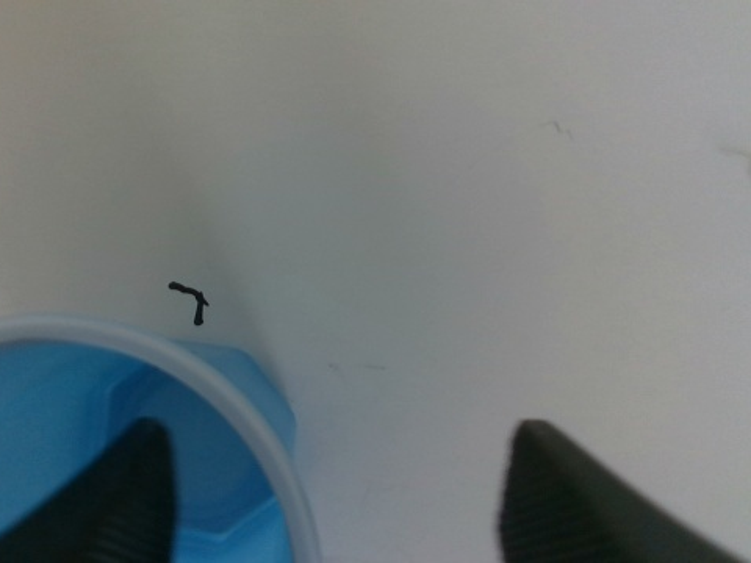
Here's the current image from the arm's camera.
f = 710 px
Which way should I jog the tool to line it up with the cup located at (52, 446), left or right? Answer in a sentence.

To line up with the cup located at (52, 446), the gripper must shift left.

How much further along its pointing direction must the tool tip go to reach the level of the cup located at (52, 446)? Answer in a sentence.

In the gripper's forward direction, the gap from the tips to the cup located at (52, 446) measures 3.6 cm.

